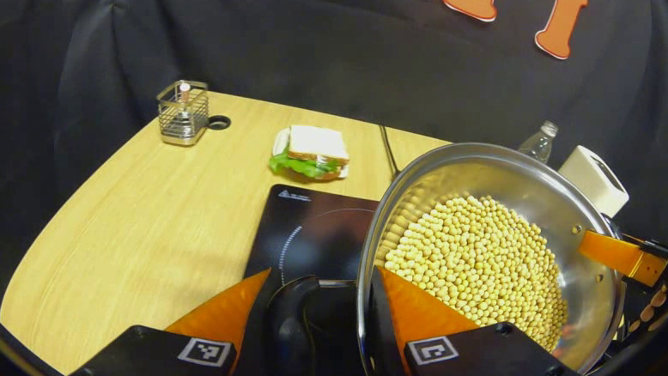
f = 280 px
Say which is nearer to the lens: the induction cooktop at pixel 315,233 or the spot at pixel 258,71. induction cooktop at pixel 315,233
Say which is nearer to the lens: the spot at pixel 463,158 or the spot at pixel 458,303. spot at pixel 458,303
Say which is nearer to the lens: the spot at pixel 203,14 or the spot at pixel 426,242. spot at pixel 426,242
